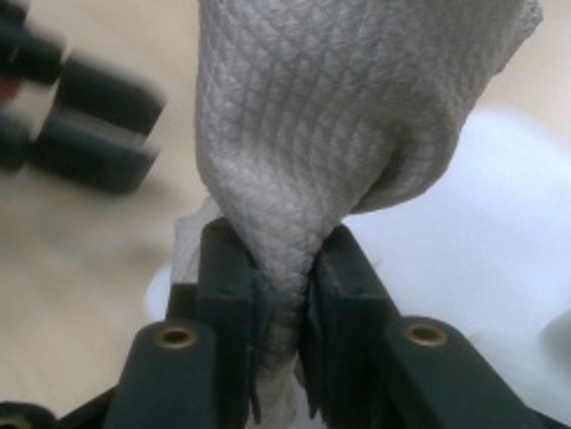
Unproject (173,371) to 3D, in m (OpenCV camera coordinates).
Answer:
(-0.014, 0.019, 0.061)

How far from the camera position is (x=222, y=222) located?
0.321ft

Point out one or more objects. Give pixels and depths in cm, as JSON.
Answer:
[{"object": "grey waffle-weave cloth", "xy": [348, 82], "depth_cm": 7.4}]

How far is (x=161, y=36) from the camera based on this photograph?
0.918 feet

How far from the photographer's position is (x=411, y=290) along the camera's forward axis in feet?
0.582

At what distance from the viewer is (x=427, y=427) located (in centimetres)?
5.7

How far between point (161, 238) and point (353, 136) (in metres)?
0.141

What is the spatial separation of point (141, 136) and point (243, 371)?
5.68 inches

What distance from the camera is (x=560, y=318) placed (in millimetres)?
170

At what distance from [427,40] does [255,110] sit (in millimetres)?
26

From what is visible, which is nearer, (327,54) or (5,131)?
(327,54)

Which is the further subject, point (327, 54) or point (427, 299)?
point (427, 299)

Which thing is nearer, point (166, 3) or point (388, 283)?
point (388, 283)

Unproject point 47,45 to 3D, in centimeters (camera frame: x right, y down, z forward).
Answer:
(-8.6, -6.1, 17.5)

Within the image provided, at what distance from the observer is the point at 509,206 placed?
19.9 centimetres

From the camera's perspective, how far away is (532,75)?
26.1 centimetres

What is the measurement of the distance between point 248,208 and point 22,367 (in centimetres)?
13.8

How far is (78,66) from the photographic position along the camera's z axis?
0.180 m
